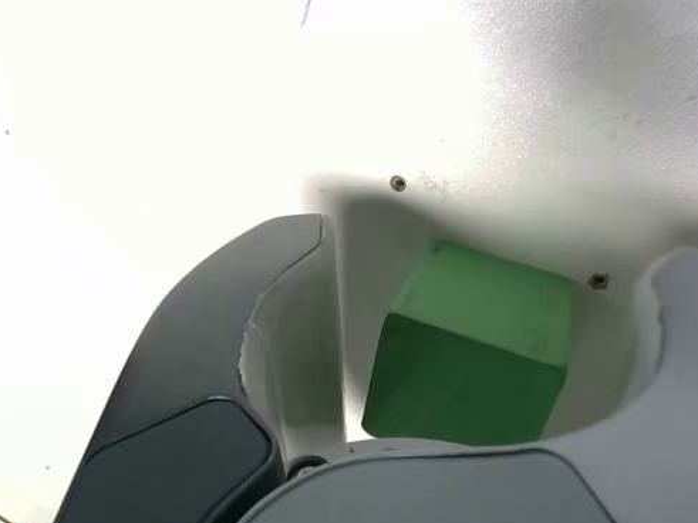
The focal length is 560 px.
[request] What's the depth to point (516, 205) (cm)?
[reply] Estimated at 14.5 cm.
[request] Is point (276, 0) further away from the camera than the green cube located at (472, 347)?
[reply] yes
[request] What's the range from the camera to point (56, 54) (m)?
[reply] The depth is 0.176 m.
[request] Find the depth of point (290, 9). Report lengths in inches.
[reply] Its depth is about 5.6 in.
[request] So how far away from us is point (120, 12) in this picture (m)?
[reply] Point (120, 12) sits about 0.161 m away.
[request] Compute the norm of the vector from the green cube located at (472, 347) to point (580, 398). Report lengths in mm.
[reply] 62 mm
